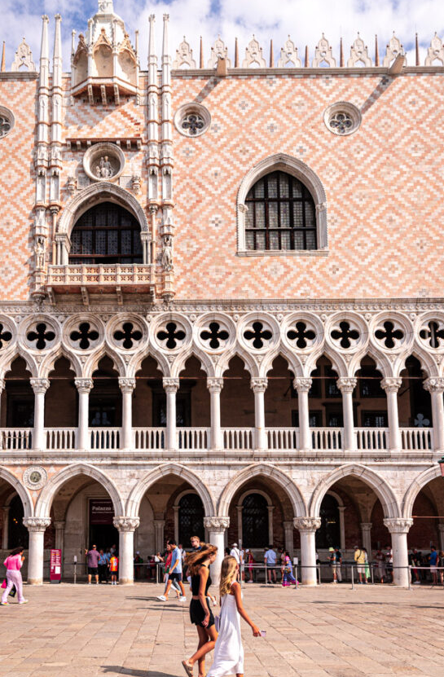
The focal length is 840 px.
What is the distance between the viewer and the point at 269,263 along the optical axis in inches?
1045

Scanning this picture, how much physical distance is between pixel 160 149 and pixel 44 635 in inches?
704

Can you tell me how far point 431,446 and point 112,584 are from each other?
1053 cm

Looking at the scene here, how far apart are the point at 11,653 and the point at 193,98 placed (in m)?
20.7

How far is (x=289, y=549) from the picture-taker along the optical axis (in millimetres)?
28119

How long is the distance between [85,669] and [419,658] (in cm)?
438

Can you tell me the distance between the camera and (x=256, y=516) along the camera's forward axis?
28.7 metres

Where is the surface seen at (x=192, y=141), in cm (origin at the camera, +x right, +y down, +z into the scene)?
(-97, -652, 2764)

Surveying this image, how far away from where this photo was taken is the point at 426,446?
86.1ft

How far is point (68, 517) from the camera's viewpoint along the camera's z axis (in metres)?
28.4

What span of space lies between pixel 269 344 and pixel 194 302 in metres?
2.68

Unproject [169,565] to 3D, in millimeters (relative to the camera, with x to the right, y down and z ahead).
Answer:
(-1219, 5226, 19350)

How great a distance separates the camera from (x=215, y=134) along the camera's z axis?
27.7 metres

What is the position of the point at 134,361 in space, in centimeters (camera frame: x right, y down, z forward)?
(-271, 71, 2605)

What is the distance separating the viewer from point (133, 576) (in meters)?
25.3

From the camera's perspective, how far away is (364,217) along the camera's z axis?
88.3 feet

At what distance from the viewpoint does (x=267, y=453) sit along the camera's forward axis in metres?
25.4

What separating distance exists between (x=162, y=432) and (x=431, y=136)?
1300cm
